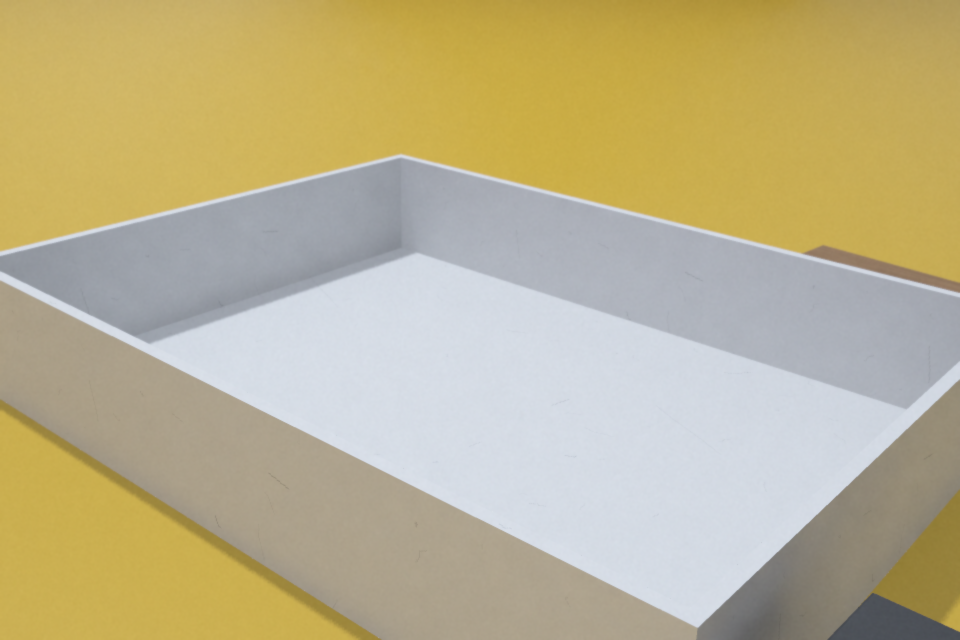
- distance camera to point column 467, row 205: 482 millimetres
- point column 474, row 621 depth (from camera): 235 millimetres
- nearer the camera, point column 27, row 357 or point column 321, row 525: Point column 321, row 525
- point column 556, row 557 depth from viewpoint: 212 millimetres
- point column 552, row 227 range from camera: 454 millimetres
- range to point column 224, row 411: 278 millimetres
